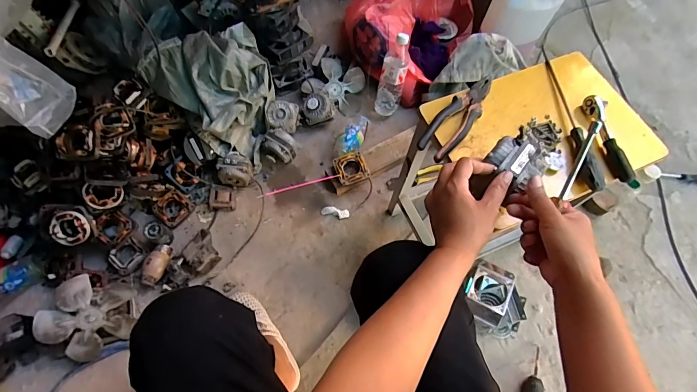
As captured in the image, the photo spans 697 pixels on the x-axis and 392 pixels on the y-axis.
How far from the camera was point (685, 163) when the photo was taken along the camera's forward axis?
1035mm

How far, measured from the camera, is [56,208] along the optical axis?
2.718 ft

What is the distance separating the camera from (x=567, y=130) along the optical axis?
1.909 feet

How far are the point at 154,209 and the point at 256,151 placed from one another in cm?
29.9

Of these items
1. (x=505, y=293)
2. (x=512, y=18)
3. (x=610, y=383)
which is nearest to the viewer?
(x=610, y=383)

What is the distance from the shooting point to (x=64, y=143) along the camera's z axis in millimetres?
817

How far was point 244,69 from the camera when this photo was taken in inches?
34.66

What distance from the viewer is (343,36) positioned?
1.167 metres

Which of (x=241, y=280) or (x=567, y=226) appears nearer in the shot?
(x=567, y=226)

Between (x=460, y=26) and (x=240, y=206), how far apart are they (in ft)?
2.717

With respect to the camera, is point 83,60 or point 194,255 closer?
point 194,255

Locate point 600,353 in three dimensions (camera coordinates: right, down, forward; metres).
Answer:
(0.244, 0.152, 0.354)

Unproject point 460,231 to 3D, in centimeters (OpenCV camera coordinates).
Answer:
(12.6, 4.0, 41.2)

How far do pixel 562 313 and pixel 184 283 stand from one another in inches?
31.56

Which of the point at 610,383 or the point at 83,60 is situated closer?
the point at 610,383

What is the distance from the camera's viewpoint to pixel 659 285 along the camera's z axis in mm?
925

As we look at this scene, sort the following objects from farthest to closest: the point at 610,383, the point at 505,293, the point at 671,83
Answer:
1. the point at 671,83
2. the point at 505,293
3. the point at 610,383

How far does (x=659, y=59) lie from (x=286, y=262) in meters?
1.391

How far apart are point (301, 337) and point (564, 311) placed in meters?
0.620

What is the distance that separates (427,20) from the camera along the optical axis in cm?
108.8

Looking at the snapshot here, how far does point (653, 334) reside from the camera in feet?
2.898

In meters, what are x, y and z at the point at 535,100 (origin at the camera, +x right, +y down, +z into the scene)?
(0.310, -0.158, 0.606)

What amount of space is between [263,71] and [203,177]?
332mm
